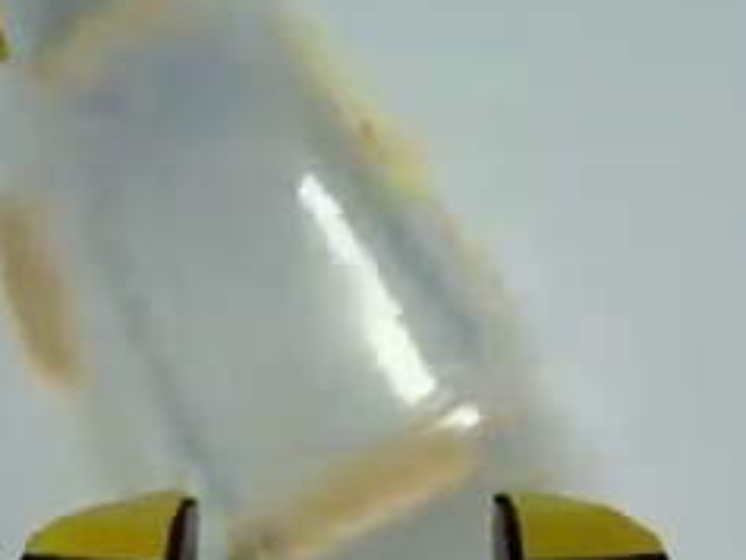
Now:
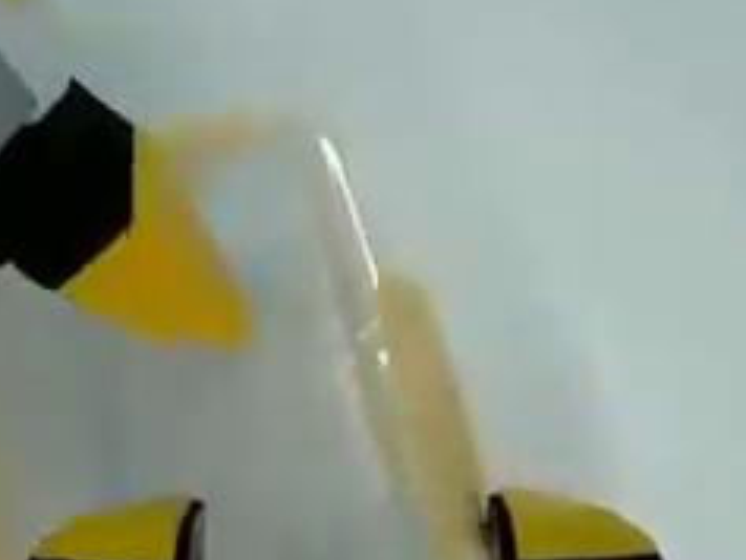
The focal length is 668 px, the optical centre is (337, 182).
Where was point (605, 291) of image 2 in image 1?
[504, 51]
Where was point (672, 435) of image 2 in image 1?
[592, 137]
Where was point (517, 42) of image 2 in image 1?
out of view
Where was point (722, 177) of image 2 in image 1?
out of view
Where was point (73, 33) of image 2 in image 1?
[35, 6]
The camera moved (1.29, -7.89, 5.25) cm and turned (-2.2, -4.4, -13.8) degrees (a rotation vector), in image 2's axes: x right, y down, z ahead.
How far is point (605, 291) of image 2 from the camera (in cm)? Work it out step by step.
Match in image 1: (504, 51)
Lens distortion: too large to triangulate
Depth ≈ 20.4 cm
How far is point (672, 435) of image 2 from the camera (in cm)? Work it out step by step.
Match in image 1: (592, 137)
Lens distortion: too large to triangulate
Depth ≈ 17.7 cm
